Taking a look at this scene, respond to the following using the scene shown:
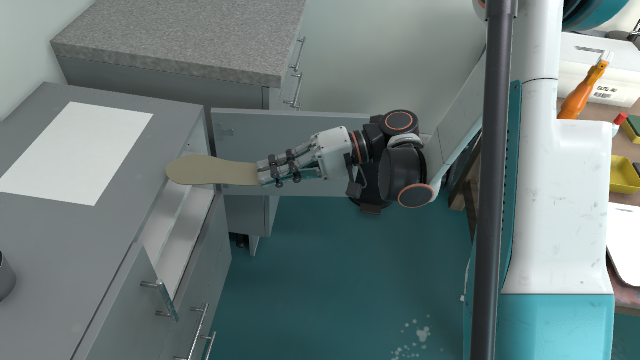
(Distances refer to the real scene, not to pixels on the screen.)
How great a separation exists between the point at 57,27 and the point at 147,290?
725 mm

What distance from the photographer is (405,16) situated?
164.4cm

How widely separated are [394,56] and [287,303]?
1157 millimetres

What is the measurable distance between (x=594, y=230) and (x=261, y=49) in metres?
0.907

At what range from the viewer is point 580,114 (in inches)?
46.67

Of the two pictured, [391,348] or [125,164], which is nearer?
[125,164]

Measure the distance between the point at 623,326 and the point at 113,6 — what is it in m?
2.118

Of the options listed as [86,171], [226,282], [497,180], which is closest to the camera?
[497,180]

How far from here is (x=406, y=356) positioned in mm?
1400

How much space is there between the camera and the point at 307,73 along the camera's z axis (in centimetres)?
189.9

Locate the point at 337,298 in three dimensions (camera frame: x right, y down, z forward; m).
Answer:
(0.067, 0.456, 1.522)

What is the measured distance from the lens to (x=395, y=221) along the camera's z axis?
1797mm

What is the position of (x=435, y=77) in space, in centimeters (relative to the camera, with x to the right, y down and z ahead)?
(53.6, -47.5, 183.4)

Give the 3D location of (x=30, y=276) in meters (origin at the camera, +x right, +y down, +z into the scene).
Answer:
(-0.470, 0.157, 0.642)

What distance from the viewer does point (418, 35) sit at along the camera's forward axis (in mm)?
1697

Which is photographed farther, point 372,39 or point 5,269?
point 372,39

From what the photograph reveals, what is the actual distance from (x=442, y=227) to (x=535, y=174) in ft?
5.170

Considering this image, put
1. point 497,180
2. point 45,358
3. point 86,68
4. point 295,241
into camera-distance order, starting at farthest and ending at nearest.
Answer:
point 295,241, point 86,68, point 45,358, point 497,180

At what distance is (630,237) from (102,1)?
1.467 metres

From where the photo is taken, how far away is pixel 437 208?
1.873m

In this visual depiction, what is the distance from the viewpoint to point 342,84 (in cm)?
192.1

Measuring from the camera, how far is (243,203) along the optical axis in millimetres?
1360

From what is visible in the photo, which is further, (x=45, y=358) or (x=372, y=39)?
(x=372, y=39)
